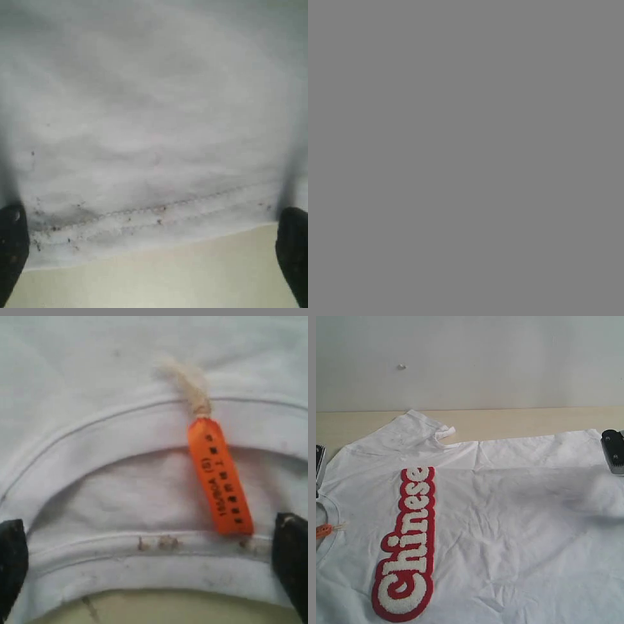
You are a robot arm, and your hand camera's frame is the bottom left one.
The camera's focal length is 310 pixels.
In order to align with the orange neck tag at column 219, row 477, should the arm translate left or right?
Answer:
Going by the photo, right.
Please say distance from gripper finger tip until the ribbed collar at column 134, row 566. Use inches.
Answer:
Approximately 0.6 inches.
